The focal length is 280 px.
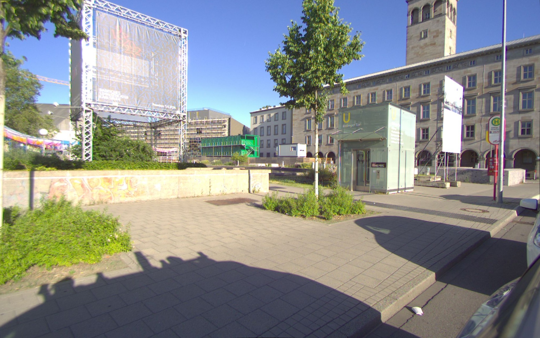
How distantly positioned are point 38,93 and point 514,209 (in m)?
82.6

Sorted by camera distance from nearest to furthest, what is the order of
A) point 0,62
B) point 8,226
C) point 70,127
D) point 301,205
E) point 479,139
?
point 0,62 → point 8,226 → point 301,205 → point 70,127 → point 479,139

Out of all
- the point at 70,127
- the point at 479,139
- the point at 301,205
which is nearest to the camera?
the point at 301,205

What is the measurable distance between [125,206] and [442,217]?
8.48 metres

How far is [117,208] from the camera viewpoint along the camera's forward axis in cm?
727

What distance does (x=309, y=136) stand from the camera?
253 ft

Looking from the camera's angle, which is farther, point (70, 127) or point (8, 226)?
point (70, 127)

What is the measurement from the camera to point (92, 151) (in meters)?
13.4

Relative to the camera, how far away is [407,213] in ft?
25.8

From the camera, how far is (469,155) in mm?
50847

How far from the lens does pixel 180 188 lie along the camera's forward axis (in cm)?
952

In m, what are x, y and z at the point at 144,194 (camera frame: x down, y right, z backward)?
(0.86, -3.80, -8.72)

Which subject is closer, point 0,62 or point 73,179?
point 0,62

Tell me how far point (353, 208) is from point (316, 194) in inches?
43.9

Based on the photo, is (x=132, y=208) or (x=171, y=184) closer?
(x=132, y=208)

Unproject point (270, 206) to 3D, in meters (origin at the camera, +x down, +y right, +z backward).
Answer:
(1.11, 0.11, -7.94)

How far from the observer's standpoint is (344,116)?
14.9m

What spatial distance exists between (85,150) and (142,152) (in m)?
2.70

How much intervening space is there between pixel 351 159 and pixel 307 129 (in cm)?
6073

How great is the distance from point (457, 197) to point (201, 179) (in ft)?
36.1

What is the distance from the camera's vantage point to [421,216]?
7.56 metres

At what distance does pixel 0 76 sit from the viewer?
12.4 feet

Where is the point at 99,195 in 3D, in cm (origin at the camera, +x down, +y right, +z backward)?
(80, -472, -791)
